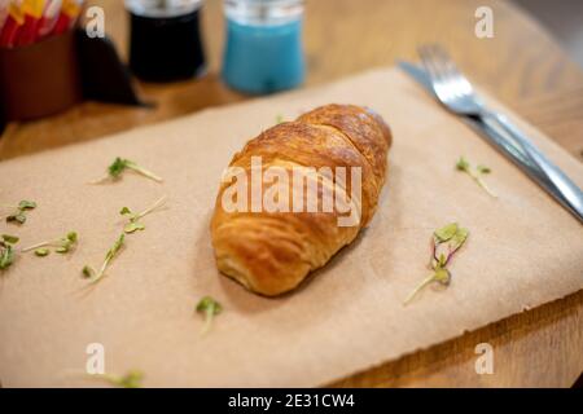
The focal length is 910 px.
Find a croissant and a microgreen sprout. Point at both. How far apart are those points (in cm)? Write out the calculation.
Croissant: pixel (318, 180), depth: about 52.3 cm
Microgreen sprout: pixel (442, 255), depth: about 53.8 cm
Difference in the image plane: about 8.6 cm
Depth difference = 53.8 - 52.3 = 1.5 cm
Straight-line distance = sqrt(difference in the image plane^2 + depth difference^2) = sqrt(8.6^2 + 1.5^2) = 8.7 cm
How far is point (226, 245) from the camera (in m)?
0.509
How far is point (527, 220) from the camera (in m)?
0.572
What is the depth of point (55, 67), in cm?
66.0
